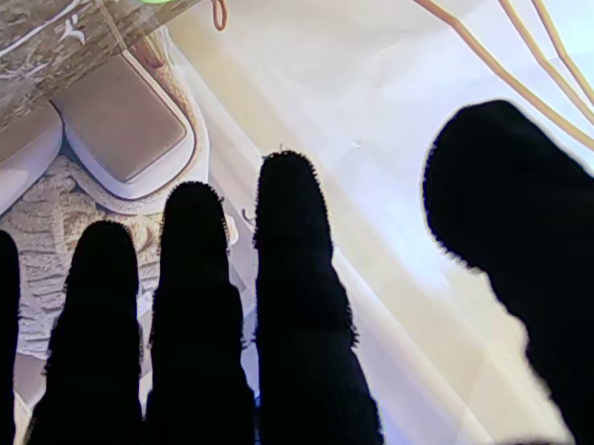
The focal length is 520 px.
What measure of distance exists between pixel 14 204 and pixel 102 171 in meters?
0.086

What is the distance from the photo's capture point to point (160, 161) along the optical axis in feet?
1.493

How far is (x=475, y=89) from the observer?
57.4 cm

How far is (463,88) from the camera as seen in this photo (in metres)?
0.569

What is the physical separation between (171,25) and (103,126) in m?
0.124

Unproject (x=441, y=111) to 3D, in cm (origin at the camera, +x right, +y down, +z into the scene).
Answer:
(13.4, -11.0, 55.2)

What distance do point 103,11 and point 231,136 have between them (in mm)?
183

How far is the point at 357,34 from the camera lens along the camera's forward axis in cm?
54.5

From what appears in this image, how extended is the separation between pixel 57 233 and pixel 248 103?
215mm

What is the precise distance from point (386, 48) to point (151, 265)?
0.319 m

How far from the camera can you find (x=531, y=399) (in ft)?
1.729

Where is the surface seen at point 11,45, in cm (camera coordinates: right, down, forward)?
(-16.2, -10.2, 26.8)

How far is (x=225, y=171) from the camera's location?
0.478 metres

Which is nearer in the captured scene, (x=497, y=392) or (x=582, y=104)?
(x=497, y=392)

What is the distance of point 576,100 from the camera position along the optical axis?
65.0 centimetres

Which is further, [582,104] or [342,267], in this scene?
[582,104]

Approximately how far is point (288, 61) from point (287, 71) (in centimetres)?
1.0

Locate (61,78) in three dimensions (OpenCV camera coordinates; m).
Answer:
(-0.195, -0.121, 0.402)

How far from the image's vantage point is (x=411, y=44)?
0.560 metres

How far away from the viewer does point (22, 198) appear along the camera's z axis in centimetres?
43.2
